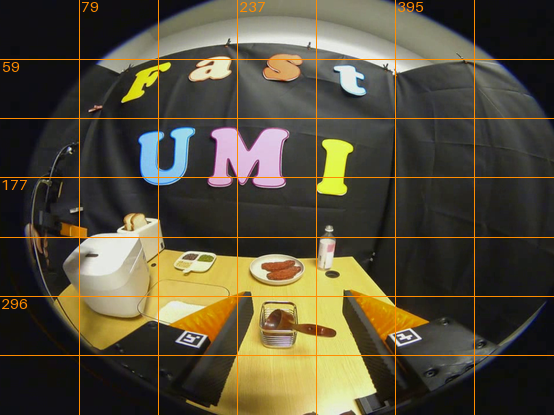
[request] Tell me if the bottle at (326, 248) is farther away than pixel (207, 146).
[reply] no
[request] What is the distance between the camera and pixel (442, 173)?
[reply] around 0.611 m
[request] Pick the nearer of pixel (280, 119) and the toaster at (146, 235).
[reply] the toaster at (146, 235)
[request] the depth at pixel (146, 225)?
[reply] around 0.661 m
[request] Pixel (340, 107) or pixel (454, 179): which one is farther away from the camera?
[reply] pixel (340, 107)
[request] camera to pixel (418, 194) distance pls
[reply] around 0.754 m
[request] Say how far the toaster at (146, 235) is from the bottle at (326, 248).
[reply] around 0.745 m
